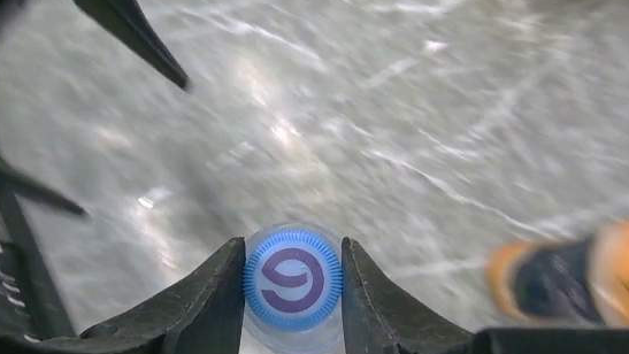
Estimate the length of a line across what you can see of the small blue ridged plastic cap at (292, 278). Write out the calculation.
Actual size: about 3.2 cm
Edges: (292, 229), (292, 330)
Apparent size = 330 - 229 = 101 px
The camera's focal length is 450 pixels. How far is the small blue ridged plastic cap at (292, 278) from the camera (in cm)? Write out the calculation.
Depth = focal length * actual size / apparent size = 450 * 3.2 / 101 = 14.3 cm
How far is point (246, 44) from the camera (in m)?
0.445
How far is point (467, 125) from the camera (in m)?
0.427
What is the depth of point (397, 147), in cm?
42.3
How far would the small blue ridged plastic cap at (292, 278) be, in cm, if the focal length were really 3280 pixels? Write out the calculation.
Depth = focal length * actual size / apparent size = 3280 * 3.2 / 101 = 103.9 cm
